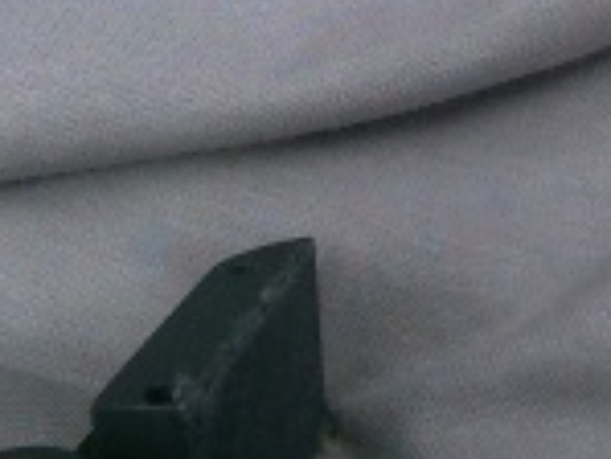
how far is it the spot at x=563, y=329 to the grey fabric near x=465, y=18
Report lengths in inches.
1.6 inches

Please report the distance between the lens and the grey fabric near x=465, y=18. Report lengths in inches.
4.2 inches

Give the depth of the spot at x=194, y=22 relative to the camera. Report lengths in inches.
4.5 inches

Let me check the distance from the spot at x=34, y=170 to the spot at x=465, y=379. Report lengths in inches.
2.2 inches

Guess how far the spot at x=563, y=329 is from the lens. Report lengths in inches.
3.6 inches

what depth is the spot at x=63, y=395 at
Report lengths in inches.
4.0 inches

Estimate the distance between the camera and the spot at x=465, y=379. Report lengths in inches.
3.7 inches

